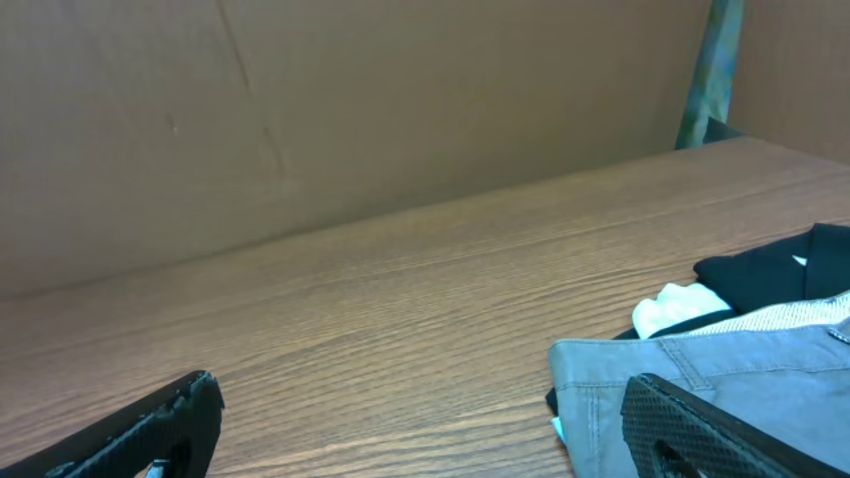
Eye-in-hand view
left or right the grey trousers at [772, 376]: Right.
measured depth of the grey trousers at [772, 376]: 251 millimeters.
